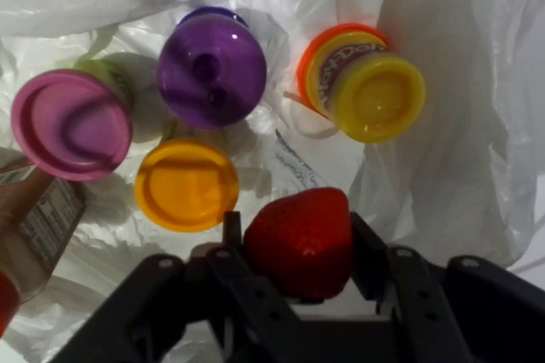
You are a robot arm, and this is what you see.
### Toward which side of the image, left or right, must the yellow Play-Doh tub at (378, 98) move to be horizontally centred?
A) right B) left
B

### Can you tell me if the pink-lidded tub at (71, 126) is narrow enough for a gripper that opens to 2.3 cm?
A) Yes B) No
B

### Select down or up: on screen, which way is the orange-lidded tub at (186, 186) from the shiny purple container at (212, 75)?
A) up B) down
B

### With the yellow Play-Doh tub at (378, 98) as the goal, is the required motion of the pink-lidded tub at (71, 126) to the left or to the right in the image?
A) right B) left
A

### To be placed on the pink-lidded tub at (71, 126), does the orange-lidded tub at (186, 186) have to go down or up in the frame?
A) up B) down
A

